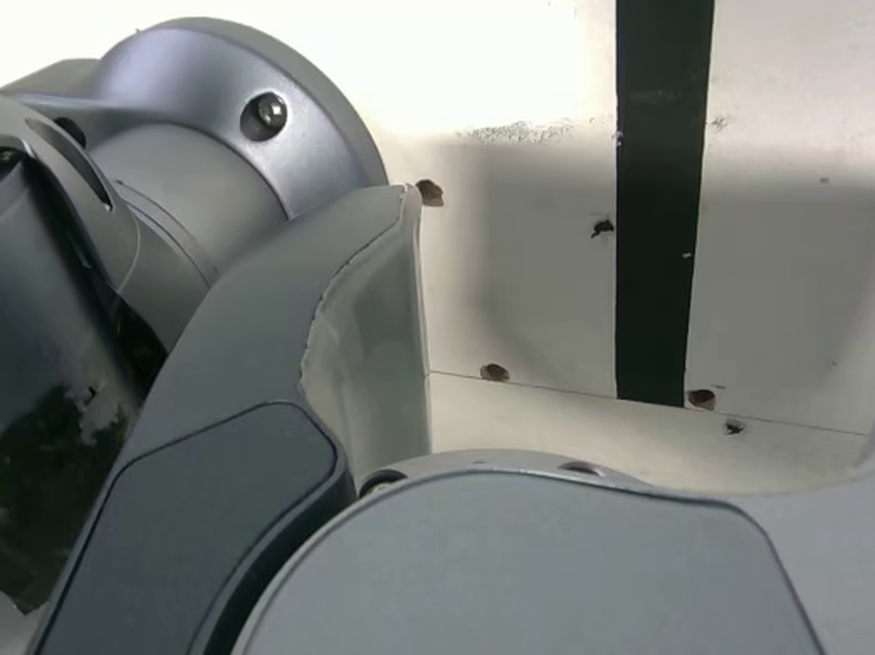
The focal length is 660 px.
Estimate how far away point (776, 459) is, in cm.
20.0
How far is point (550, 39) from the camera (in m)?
0.153
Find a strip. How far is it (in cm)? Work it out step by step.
Pixel: (662, 133)
Endpoints: (617, 122), (704, 129)
Size in the image = √((704 − 617)² + (129 − 122)²) = 87 px
Physical size ≈ 2.0 cm
Distance from the camera = focal length × physical size ÷ size in the image = 660 × 2.0 ÷ 87 = 15.2 cm
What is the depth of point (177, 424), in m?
0.074
